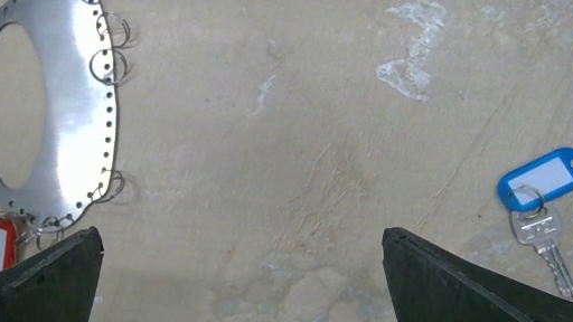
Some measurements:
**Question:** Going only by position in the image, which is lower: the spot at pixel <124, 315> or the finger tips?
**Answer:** The spot at pixel <124, 315>.

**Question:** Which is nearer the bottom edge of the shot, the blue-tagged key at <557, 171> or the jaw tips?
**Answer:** The jaw tips.

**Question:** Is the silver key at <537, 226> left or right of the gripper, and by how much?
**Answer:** 15.7 cm to the right.

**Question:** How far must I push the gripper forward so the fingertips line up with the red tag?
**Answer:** About 11.3 cm.

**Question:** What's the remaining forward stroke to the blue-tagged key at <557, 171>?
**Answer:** About 9.4 cm.

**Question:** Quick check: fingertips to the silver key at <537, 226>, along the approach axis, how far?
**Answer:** About 7.5 cm.

